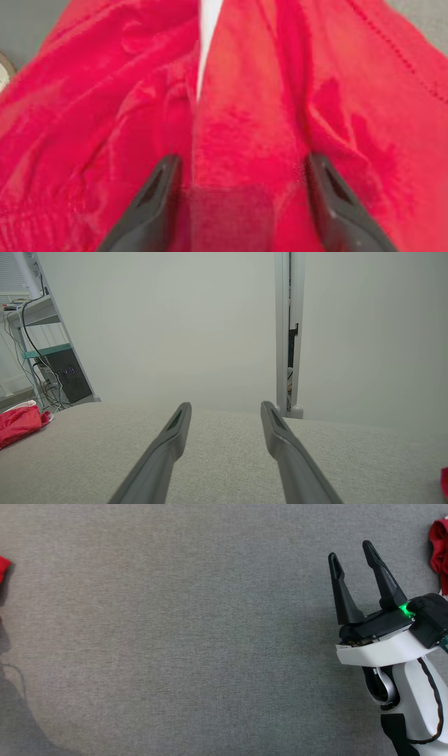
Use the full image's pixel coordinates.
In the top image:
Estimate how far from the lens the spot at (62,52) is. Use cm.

14.2 cm

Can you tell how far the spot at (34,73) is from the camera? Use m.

0.141 m

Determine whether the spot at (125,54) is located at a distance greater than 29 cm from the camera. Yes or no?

no

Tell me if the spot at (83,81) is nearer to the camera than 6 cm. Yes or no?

no

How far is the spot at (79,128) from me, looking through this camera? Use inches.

5.3 in

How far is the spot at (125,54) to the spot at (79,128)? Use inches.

1.5 in

